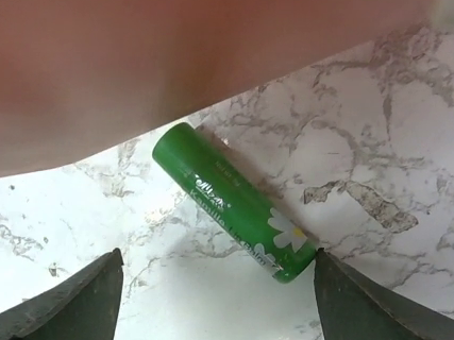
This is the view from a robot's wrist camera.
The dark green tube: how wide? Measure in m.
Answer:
0.018 m
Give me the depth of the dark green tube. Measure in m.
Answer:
0.141 m
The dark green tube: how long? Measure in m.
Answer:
0.070 m
